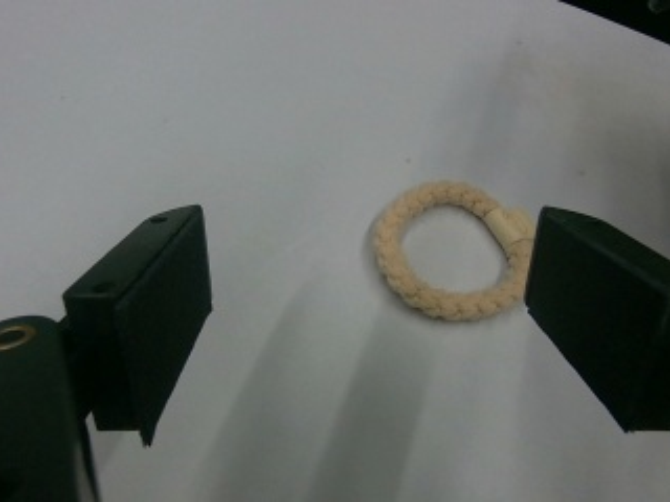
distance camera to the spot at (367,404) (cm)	13
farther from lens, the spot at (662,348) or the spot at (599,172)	spot at (599,172)
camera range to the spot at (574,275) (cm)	9
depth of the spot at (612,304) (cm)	8
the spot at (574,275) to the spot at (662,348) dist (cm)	2
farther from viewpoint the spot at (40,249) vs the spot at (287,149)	spot at (287,149)
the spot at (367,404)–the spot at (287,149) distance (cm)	10
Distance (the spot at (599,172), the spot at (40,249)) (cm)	21
